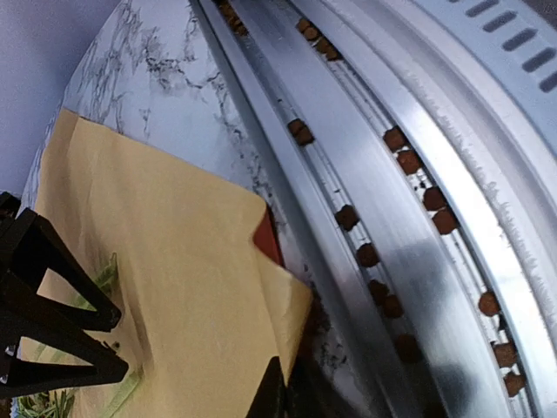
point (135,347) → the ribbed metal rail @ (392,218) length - 0.166 metres
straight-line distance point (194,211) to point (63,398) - 0.327 metres
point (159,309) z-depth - 0.145 metres
